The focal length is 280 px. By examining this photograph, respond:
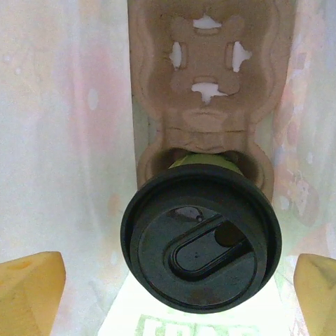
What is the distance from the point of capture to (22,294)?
0.234 ft

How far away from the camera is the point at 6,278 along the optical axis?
7.4 cm

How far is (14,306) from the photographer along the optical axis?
69mm

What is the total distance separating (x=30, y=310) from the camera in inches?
2.98

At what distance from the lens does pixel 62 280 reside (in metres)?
0.092

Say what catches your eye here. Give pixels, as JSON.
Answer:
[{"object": "pulp carrier", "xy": [203, 84]}, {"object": "takeout coffee", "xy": [201, 242]}]

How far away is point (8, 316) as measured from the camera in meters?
0.066
